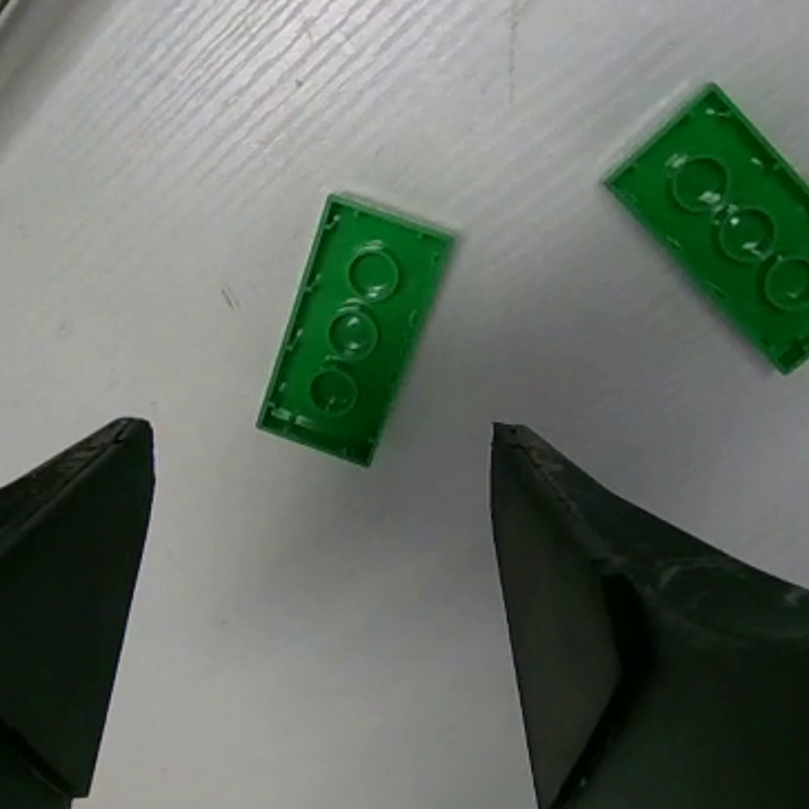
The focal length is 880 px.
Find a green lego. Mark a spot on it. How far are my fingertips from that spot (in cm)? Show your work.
Where the fingertips would meet: pixel (316, 442), depth: about 14.9 cm
Green lego: pixel (743, 223), depth: about 20.2 cm
Forward = object depth - fingertip depth = 20.2 - 14.9 = 5.3 cm
Right of the fingertips: about 9.8 cm
Down from the fingertips: about -4.5 cm
Distance = sqrt(forward^2 + right^2 + down^2) = sqrt(5.3^2 + 9.8^2 + (-4.5)^2) = 12.0 cm
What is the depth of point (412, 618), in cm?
25.0
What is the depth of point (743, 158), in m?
0.200
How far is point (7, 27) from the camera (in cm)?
22.3
